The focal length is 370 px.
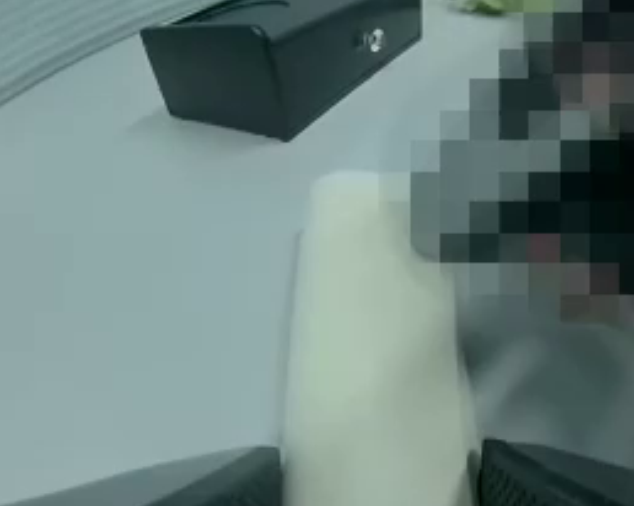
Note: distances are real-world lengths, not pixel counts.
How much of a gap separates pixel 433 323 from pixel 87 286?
0.20 m

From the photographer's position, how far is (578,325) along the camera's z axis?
131mm

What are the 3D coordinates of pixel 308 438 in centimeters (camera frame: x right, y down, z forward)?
(-0.4, 5.7, 10.7)

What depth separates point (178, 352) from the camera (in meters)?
0.17

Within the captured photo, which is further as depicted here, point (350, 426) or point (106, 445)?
point (106, 445)

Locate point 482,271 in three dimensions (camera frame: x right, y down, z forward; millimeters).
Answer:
(76, 8, 160)

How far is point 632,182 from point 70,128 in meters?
0.49

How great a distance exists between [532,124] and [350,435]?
0.338ft

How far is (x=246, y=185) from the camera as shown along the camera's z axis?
24.0 cm

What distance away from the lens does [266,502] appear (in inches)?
3.31

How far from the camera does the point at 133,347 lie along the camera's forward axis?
17.3 cm

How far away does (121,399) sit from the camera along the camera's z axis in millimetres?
155

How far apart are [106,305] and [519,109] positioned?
210mm

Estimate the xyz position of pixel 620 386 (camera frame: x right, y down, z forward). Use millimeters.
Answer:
(116, 53, 110)

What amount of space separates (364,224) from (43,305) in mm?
199

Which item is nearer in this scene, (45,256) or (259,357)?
(259,357)

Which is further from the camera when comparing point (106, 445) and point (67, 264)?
point (67, 264)

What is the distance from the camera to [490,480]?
0.08m

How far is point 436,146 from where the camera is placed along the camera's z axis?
236mm

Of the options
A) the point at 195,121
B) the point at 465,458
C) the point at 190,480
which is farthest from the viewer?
the point at 195,121

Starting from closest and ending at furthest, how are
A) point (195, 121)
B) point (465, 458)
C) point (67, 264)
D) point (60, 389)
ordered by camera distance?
point (465, 458) < point (60, 389) < point (67, 264) < point (195, 121)

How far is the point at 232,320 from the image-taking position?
17.2cm

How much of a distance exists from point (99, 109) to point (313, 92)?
0.29 metres
